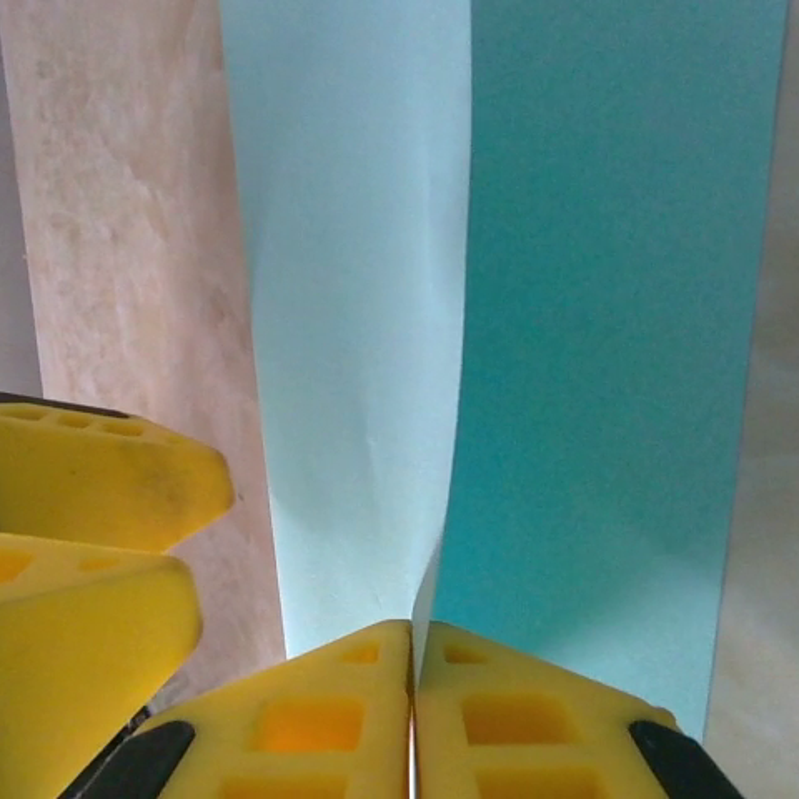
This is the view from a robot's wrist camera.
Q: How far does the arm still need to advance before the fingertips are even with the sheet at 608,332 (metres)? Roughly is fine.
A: About 0.03 metres along the axis.
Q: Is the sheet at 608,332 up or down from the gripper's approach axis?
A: The gripper should go up.
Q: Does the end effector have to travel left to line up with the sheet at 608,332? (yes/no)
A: no
